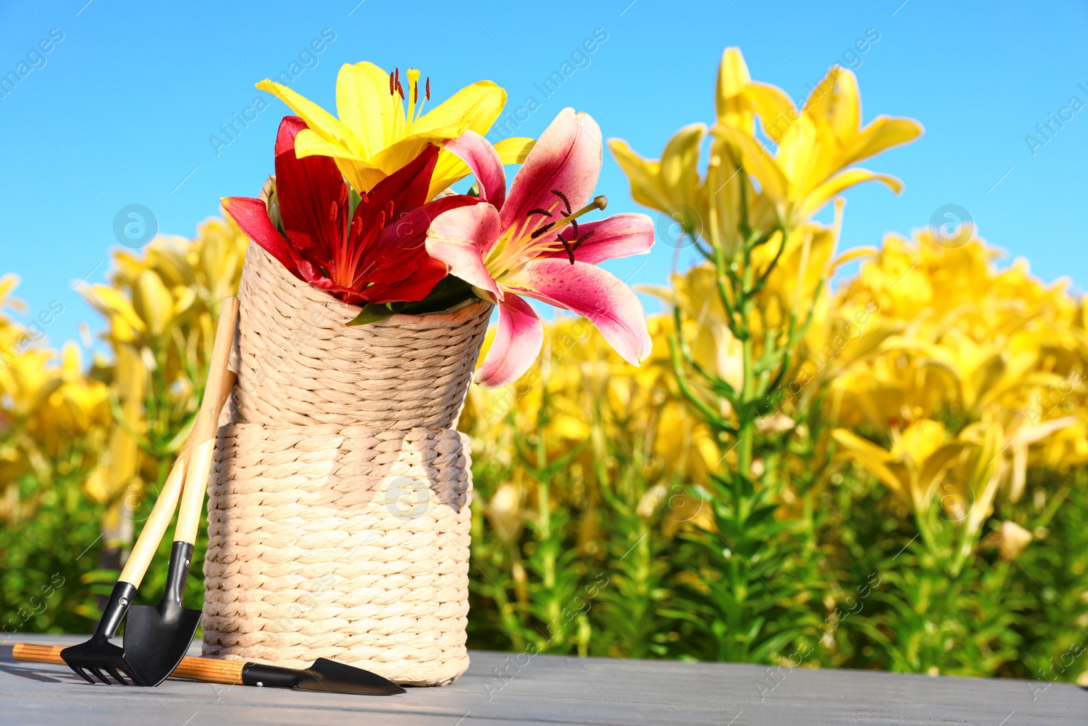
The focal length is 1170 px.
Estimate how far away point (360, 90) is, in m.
0.66
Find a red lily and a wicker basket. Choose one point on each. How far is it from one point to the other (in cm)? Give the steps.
Red lily: at (346, 241), depth ~ 66.5 cm
Wicker basket: at (341, 486), depth ~ 68.1 cm
Offset in the image plane ~ 14.1 cm
Depth offset = 68.1 - 66.5 = 1.6 cm
Distance = sqrt(offset in the image plane**2 + depth offset**2) = sqrt(14.1**2 + 1.6**2) = 14.2 cm
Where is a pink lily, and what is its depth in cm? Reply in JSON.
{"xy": [542, 246], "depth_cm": 68.0}
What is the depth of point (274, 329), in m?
0.68
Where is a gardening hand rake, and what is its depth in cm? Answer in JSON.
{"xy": [166, 617], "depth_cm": 63.5}
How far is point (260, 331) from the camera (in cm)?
69.4
